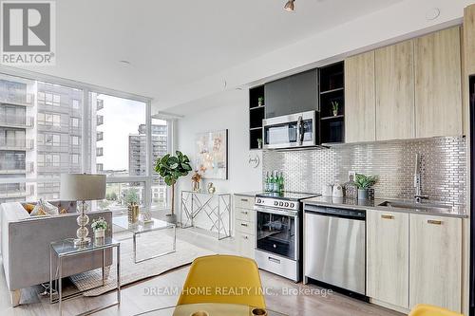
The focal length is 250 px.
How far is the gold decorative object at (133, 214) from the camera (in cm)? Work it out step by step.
Endpoints: (133, 202), (133, 223)
Real size ≈ 32.2 cm
Size in pixels = 223 - 202 = 21 px
Depth = focal length × real size / size in pixels = 250 × 32.2 / 21 = 383.3 cm
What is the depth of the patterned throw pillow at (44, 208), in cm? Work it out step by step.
Endpoints: (30, 213), (58, 212)
Real size ≈ 33.4 cm
Size in pixels = √((58 - 30)² + (213 - 212)²) = 28 px
Depth = focal length × real size / size in pixels = 250 × 33.4 / 28 = 298.2 cm
